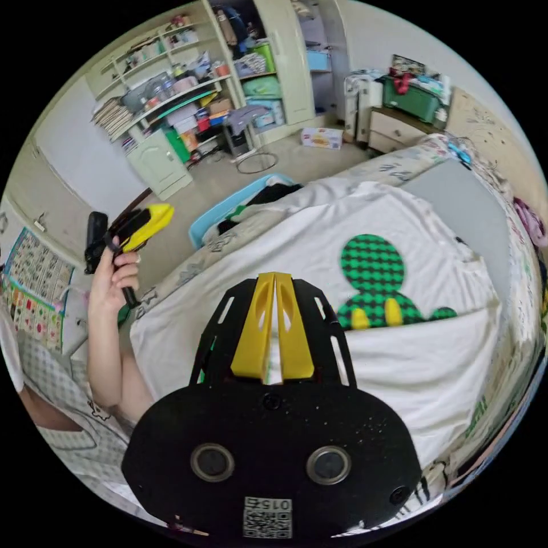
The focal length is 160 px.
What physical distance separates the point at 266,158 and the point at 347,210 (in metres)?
1.811

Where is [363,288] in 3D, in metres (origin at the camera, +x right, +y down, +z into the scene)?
(0.176, 0.021, 0.274)

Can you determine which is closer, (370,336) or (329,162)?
(370,336)

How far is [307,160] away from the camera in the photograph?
147.2 cm

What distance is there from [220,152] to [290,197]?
231.3 centimetres

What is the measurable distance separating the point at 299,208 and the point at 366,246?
198mm

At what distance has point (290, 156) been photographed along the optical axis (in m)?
1.562

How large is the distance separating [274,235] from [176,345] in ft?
1.060

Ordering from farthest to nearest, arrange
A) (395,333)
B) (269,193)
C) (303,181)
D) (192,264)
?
(303,181)
(269,193)
(192,264)
(395,333)

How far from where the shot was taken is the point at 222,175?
1.629 metres

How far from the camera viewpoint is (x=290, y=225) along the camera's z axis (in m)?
0.365

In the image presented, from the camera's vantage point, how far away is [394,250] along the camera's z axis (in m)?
0.290

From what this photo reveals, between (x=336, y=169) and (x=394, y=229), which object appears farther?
(x=336, y=169)

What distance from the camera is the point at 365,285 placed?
0.277m

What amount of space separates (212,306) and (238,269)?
93mm

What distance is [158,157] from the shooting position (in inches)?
46.90

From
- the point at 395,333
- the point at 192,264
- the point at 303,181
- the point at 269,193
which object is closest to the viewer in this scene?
the point at 395,333

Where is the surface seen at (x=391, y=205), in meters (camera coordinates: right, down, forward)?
(0.319, -0.192, 0.330)

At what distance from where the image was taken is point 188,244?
50.04 inches

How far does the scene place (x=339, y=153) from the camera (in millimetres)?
1454

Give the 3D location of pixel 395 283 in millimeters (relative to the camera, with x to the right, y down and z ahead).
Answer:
(247, 13, 263)

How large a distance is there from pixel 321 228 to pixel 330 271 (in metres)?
0.114

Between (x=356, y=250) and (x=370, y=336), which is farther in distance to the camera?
(x=356, y=250)
